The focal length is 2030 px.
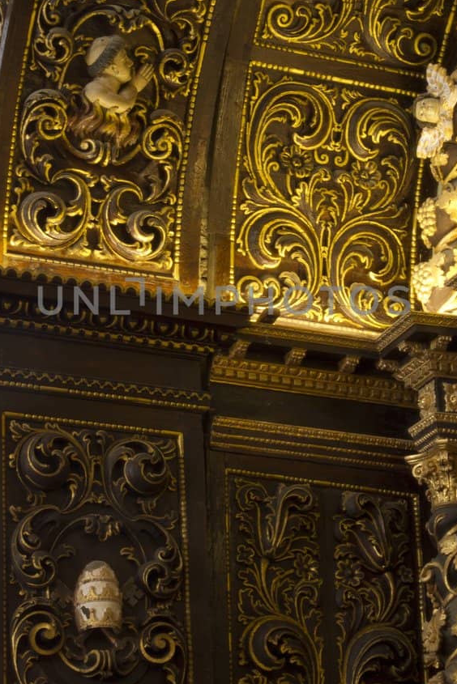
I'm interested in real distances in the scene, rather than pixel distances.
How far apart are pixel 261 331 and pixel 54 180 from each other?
846 mm

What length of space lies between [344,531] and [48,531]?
1.10 meters

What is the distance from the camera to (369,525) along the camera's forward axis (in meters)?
6.76

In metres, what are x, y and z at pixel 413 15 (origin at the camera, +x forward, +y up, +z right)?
(7.03, 1.14, 0.64)

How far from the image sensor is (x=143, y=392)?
6442 millimetres

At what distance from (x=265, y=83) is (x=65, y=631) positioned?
6.67 feet

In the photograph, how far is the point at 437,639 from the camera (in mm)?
6232

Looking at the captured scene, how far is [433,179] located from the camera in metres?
7.06

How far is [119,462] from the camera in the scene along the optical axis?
631cm

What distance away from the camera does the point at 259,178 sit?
6.90 m

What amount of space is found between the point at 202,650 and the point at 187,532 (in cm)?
37

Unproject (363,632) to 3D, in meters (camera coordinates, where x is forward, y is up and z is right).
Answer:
(6.63, -0.95, 0.44)

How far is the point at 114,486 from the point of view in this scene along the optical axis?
6288mm

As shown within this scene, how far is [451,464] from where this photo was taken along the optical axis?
636cm

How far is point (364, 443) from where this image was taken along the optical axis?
6.87m

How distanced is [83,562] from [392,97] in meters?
2.05

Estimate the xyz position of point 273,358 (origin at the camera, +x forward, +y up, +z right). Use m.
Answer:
(6.81, -0.06, 0.15)

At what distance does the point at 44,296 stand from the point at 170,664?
3.92ft
